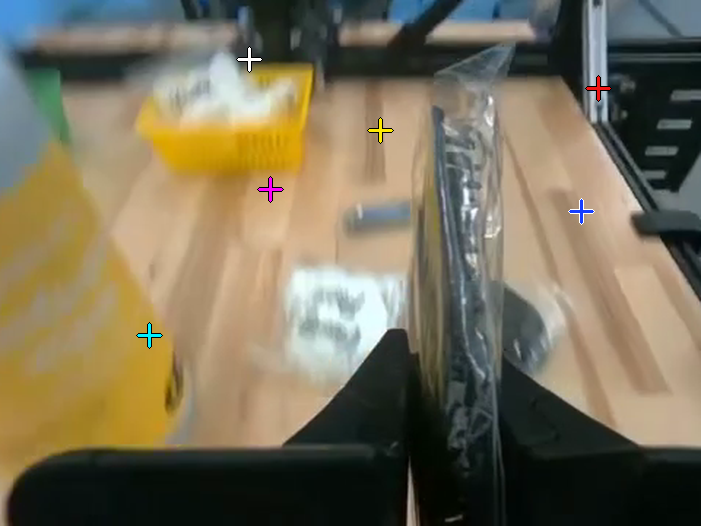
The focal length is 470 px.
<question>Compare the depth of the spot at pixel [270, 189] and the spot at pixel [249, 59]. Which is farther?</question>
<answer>the spot at pixel [249, 59]</answer>
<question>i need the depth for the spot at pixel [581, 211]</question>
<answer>408 mm</answer>
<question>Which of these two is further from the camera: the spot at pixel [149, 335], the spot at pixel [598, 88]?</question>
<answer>the spot at pixel [598, 88]</answer>
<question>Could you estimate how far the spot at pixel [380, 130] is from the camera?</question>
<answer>516 mm</answer>
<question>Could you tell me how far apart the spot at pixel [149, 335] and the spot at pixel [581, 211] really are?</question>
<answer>358 mm</answer>
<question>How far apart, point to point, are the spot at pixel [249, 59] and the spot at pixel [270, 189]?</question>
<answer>227 mm</answer>
